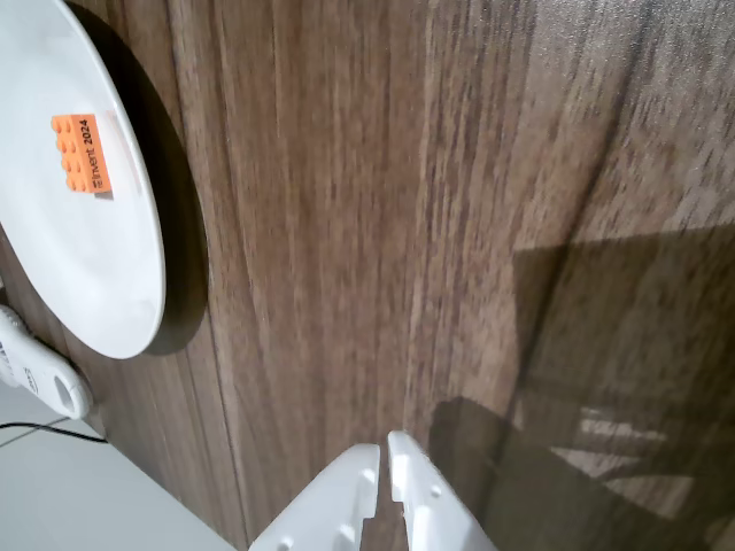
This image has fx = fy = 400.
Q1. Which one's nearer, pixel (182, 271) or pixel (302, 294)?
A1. Pixel (302, 294).

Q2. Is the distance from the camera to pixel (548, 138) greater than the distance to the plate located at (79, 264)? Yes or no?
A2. No.

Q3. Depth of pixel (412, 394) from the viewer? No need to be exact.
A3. 5 inches.

